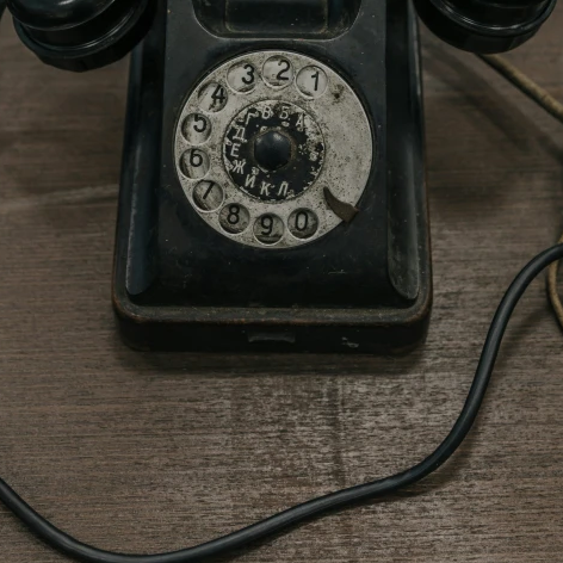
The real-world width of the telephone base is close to 15.1cm.
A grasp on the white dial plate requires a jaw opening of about 7.8cm.
